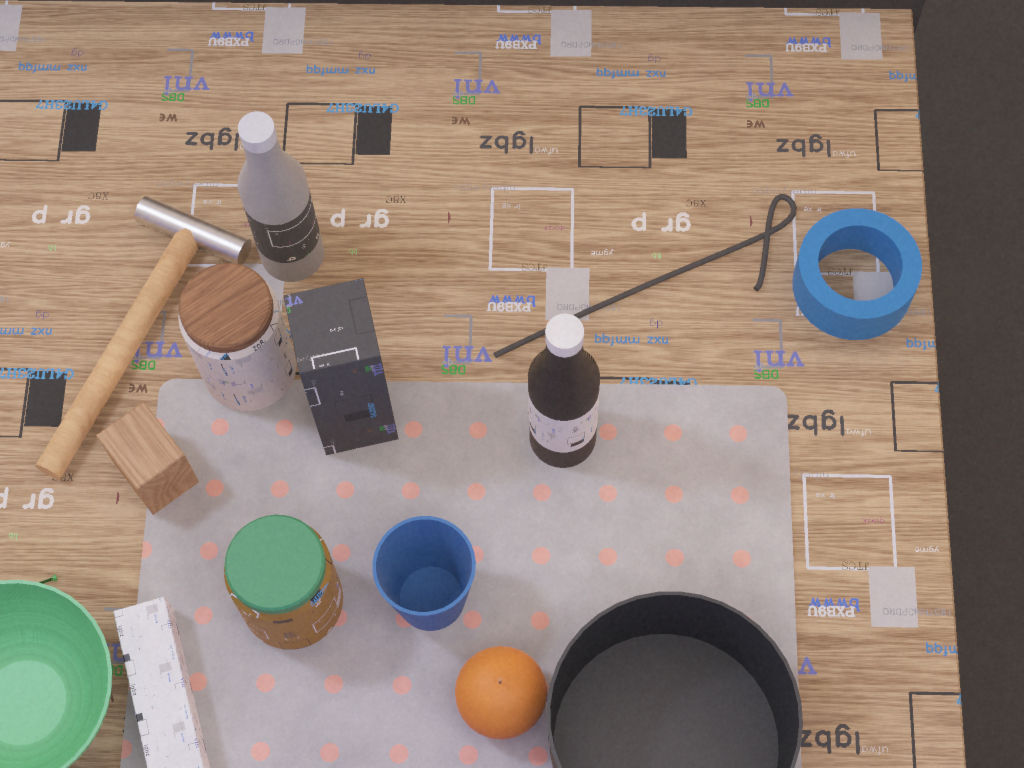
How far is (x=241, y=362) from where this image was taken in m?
1.54

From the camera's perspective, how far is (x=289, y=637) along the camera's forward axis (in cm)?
151.9

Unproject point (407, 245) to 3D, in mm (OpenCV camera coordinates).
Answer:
(-98, -130, 1712)

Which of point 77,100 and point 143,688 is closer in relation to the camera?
point 143,688

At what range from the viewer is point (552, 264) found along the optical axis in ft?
5.58

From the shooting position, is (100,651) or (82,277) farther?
(82,277)

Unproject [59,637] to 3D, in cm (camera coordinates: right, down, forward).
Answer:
(-38.7, 21.7, 155.6)

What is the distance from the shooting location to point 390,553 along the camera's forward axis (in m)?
1.52

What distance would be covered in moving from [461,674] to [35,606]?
1.213 feet

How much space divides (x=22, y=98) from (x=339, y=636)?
2.083 ft

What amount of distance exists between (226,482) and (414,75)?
1.480 feet

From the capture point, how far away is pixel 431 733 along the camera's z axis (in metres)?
1.53

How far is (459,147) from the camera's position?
1.75 m

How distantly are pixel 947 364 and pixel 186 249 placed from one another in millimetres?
1089

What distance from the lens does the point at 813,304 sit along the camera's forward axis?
5.388ft

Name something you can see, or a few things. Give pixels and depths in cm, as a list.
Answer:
- box [341, 366]: 146.0 cm

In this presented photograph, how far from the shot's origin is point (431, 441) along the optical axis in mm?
1633
